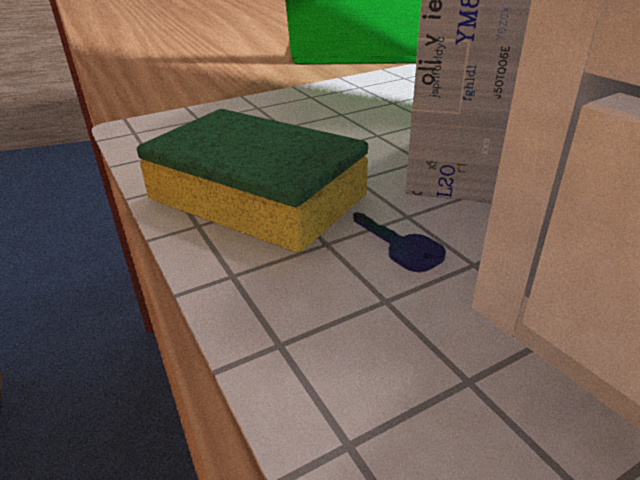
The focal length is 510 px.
Question: Tell me the distance from the viewpoint to the key at x=406, y=246.
(A) 19.6 centimetres (B) 10.0 centimetres
Answer: (A)

Question: Tell me the distance from the viewpoint to the sponge at x=257, y=175.
(A) 41.1 centimetres (B) 19.5 centimetres
Answer: (B)

Question: Tell me the distance from the viewpoint to point x=485, y=97.
(A) 38.2 centimetres (B) 20.2 centimetres (C) 72.3 centimetres
Answer: (B)

Question: Tell me the distance from the viewpoint to point x=136, y=176.
(A) 48.9 centimetres (B) 25.7 centimetres
Answer: (B)

Question: Tell me the distance from the viewpoint to point x=434, y=337.
(A) 32.2 centimetres (B) 7.9 centimetres (C) 15.9 centimetres (D) 3.9 centimetres
Answer: (C)

Question: Tell me the distance from the viewpoint to point x=65, y=349.
(A) 82.2 centimetres (B) 131.8 centimetres
Answer: (B)

Question: What's the range from the camera to point x=295, y=249?
(A) 19.6 centimetres (B) 41.8 centimetres
Answer: (A)

Question: From where this photo was taken, how far away is point x=96, y=383?
(A) 250.1 centimetres (B) 59.8 centimetres (C) 122.3 centimetres
Answer: (C)

